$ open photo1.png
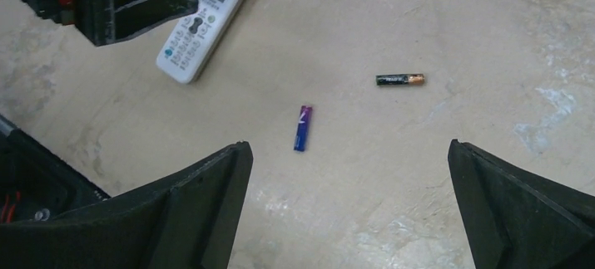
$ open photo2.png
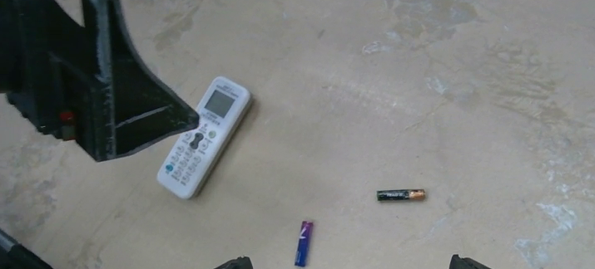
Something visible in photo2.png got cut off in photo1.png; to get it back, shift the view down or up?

Up

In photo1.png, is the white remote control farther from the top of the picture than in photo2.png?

No

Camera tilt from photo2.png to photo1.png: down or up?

Down

